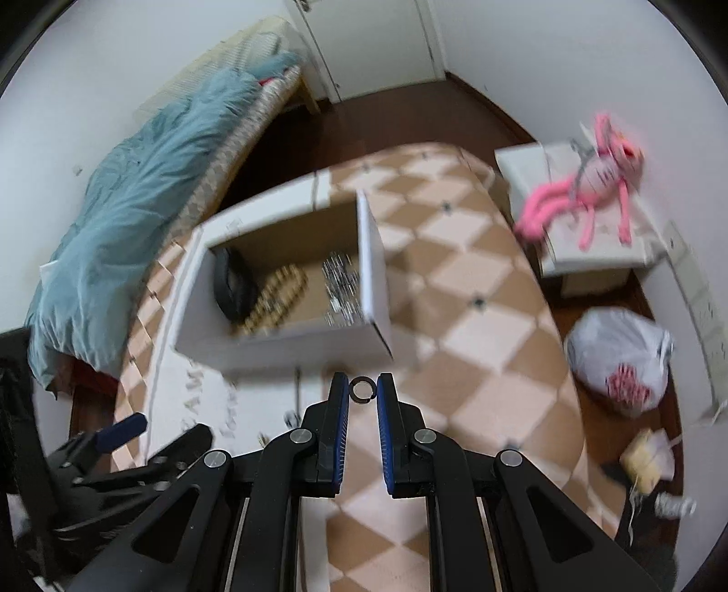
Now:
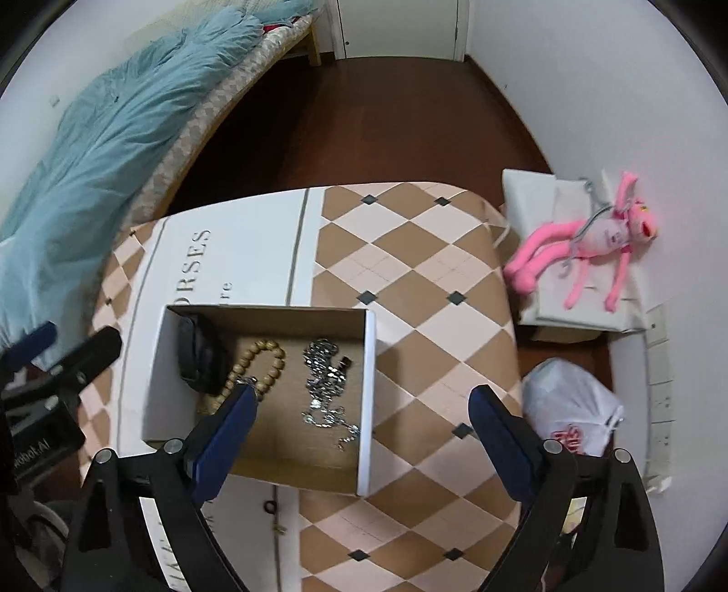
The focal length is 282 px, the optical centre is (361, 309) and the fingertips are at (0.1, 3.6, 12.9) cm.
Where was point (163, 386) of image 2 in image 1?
[198, 308]
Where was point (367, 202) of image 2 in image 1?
[365, 170]
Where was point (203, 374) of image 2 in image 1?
[235, 302]
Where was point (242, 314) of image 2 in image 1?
[266, 239]
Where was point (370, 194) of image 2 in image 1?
[366, 163]
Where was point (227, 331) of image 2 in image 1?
[256, 268]
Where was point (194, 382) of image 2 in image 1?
[227, 308]
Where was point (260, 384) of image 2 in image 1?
[285, 301]
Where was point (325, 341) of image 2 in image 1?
[338, 253]
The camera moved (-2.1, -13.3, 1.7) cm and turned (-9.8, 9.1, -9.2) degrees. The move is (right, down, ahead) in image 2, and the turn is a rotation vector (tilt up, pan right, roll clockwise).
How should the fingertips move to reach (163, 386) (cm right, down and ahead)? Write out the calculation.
Match in image 1: (198, 308)
Lens distortion: too large to triangulate
Estimated depth ≈ 18.6 cm
Right of the camera ≈ -16.6 cm
Down from the camera ≈ 6.5 cm
Offset = (right, down, depth) - fingertips = (-16.6, 6.5, 18.6) - (0.1, 3.6, 12.9) = (-16.7, 2.9, 5.7) cm
Between the fingers? no
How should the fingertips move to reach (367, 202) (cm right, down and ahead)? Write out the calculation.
Match in image 1: (365, 170)
Lens distortion: too large to triangulate
Estimated depth ≈ 30.1 cm
Right of the camera ≈ 0.7 cm
Down from the camera ≈ -12.0 cm
Offset = (right, down, depth) - fingertips = (0.7, -12.0, 30.1) - (0.1, 3.6, 12.9) = (0.6, -15.6, 17.2) cm
Between the fingers? no
